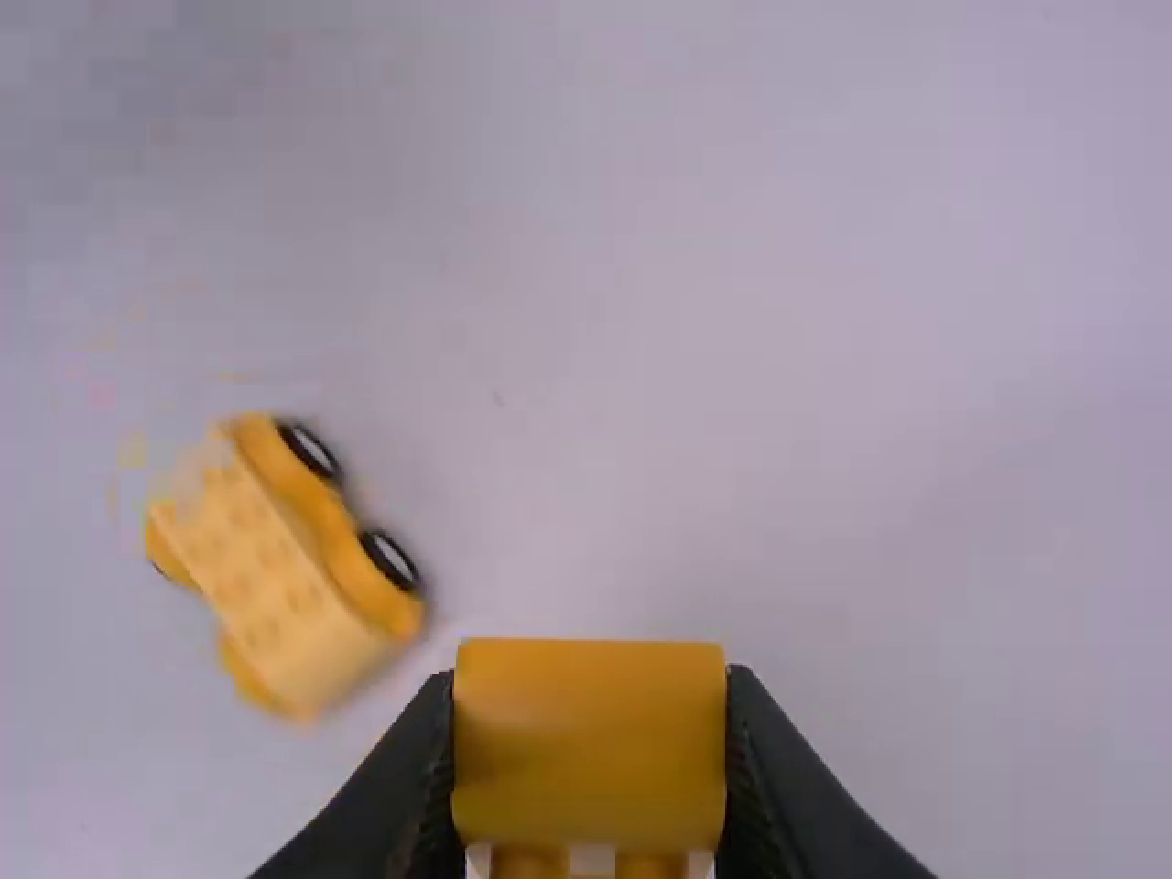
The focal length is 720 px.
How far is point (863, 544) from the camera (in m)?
0.229
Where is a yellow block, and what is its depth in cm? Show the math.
Pixel: (590, 742)
Edge pixels: (588, 844), (592, 642)
Span in the image = √((592 − 588)² + (844 − 642)²) = 202 px
Real span ≈ 2.2 cm
Distance from the camera = focal length × real span ÷ span in the image = 720 × 2.2 ÷ 202 = 7.8 cm
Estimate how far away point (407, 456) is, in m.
0.249
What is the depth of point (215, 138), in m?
0.283
